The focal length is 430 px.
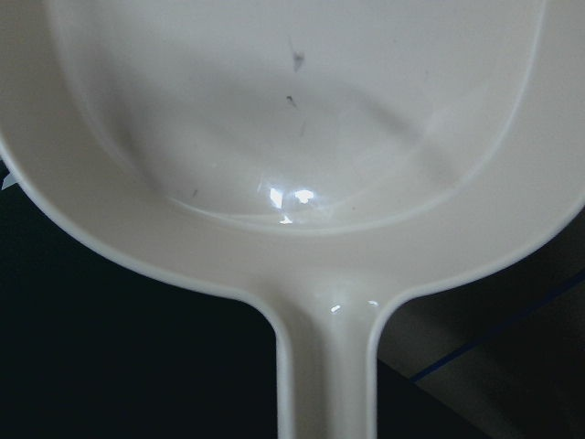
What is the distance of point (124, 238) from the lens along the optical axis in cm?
14.1

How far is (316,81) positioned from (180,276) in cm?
9.7

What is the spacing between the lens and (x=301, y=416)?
0.423ft

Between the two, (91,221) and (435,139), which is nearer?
(91,221)

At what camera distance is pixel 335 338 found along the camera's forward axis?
0.14 meters

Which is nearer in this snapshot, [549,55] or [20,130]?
[20,130]

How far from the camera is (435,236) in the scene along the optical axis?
0.16 metres

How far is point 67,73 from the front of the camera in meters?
0.17

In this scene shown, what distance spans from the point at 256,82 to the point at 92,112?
0.07 metres

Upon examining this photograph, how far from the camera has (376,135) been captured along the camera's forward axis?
180 millimetres

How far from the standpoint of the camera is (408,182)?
0.18 metres

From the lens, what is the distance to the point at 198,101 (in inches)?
6.93

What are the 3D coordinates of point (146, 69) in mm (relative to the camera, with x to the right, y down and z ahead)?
(-60, -63, 174)

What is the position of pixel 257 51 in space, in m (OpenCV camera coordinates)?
(-0.014, -0.069, 0.173)

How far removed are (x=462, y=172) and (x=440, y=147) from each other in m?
0.01

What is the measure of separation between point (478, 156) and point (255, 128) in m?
0.09

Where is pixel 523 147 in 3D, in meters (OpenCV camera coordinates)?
(0.089, -0.029, 0.164)

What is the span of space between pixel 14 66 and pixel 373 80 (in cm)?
13.6

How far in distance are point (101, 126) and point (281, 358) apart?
11.7 centimetres

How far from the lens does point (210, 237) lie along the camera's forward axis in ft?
0.53

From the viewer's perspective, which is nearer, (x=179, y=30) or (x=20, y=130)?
(x=20, y=130)
